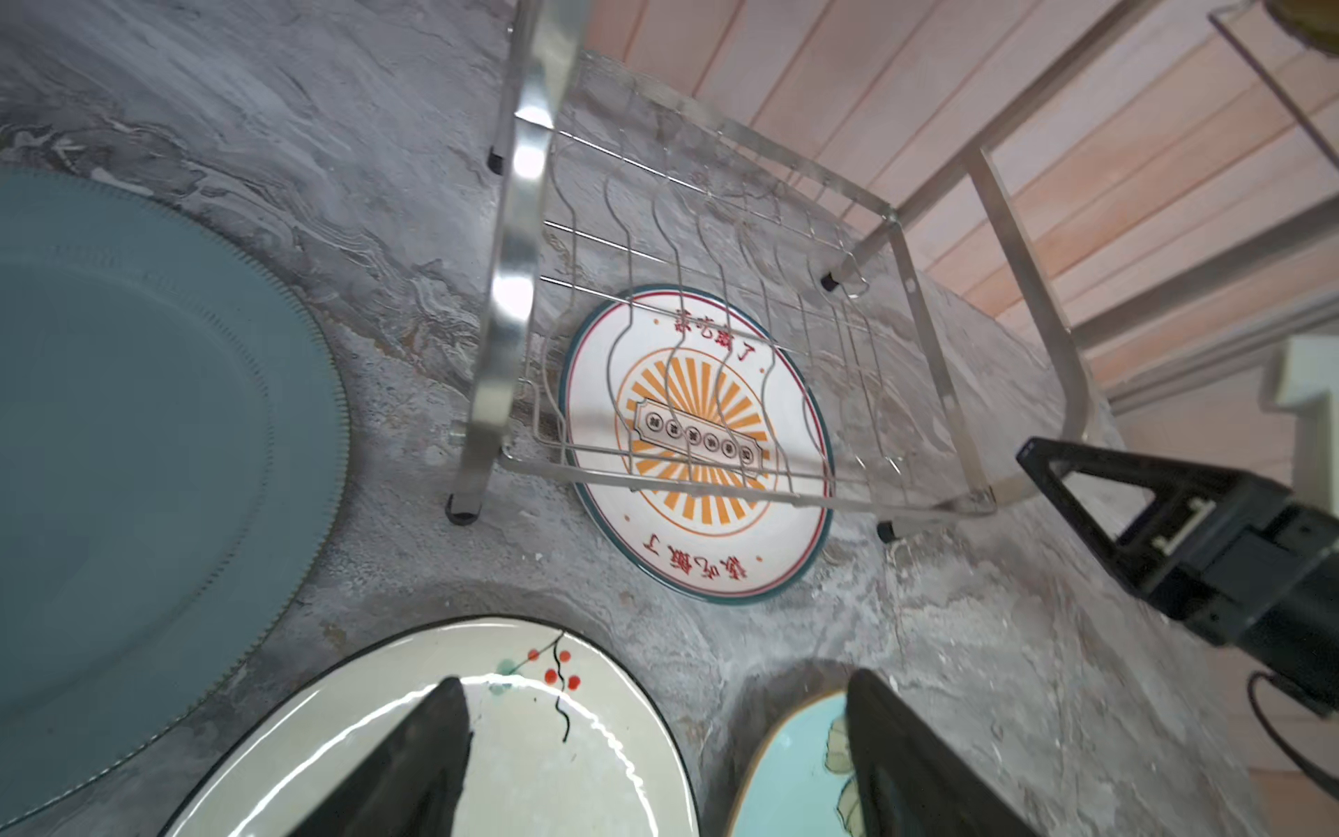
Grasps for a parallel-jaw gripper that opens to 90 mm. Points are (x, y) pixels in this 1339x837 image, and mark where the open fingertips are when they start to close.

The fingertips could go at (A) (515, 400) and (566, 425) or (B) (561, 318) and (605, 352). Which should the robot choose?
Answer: B

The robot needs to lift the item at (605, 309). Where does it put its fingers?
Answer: [[562, 322], [601, 352]]

